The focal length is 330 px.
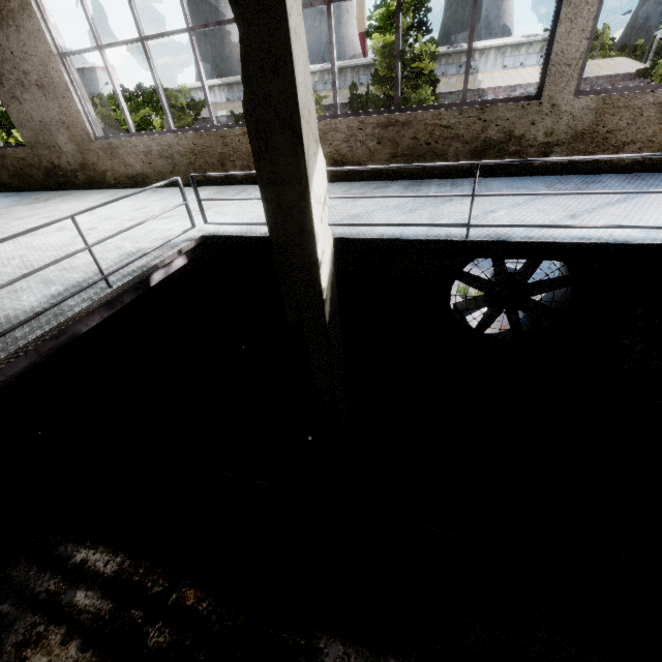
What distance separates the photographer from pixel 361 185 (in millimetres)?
5312

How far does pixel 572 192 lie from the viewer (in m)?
2.72

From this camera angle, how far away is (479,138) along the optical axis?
4.71 meters

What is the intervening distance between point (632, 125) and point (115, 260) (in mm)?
6444

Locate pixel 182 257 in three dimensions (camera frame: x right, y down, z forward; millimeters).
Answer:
(-1759, -876, 3922)

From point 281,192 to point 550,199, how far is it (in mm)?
3209

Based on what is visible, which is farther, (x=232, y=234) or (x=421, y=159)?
(x=421, y=159)

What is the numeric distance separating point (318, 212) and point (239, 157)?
3865 mm

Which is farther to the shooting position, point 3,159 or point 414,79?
point 414,79

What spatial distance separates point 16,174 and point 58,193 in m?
1.50

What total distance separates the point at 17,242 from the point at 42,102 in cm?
397

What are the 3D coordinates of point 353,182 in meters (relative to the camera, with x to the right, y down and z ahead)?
(0.37, -2.49, 5.54)

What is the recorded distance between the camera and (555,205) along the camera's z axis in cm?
371

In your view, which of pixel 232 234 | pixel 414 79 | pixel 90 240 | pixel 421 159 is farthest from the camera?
pixel 414 79

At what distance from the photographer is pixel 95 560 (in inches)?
195

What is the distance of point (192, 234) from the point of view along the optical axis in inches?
161

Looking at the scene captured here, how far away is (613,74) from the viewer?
61.3 ft

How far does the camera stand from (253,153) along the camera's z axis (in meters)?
2.72

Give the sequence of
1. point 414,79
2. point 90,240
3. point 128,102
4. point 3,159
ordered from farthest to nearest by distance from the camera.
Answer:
point 128,102 > point 414,79 > point 3,159 > point 90,240

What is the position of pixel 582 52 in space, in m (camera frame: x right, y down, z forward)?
(2.99, -3.31, 3.93)

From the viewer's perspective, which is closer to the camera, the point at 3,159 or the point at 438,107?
the point at 438,107

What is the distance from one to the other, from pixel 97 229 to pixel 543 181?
6250 millimetres

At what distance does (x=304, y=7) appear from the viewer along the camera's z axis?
177 inches
